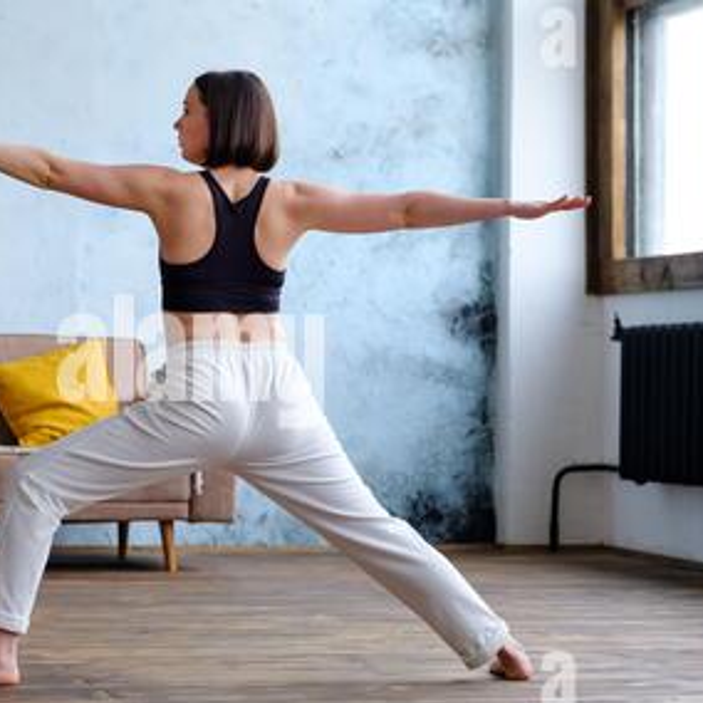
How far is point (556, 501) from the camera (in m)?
7.42
